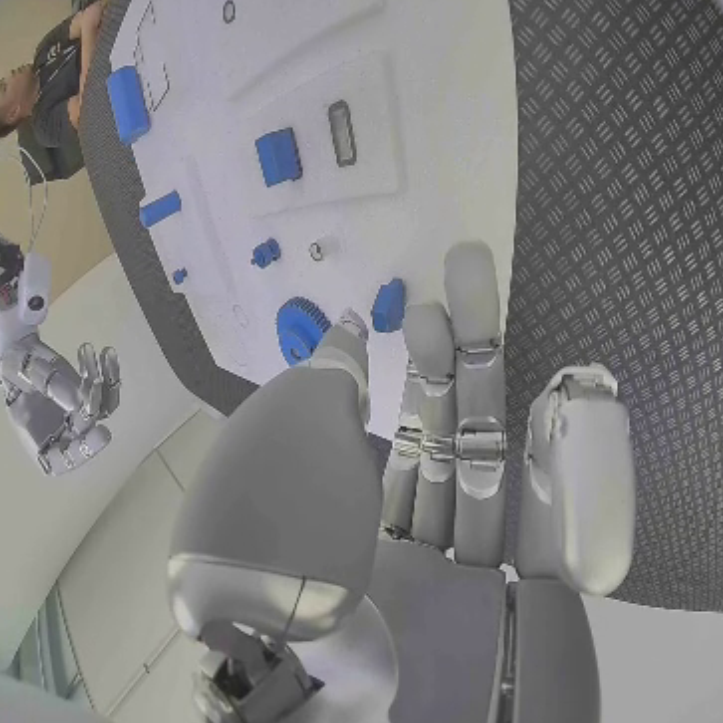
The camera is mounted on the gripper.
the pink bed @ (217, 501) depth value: not visible
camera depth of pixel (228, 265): 0.228 m
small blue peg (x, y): (389, 307)
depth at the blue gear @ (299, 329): 0.199 m
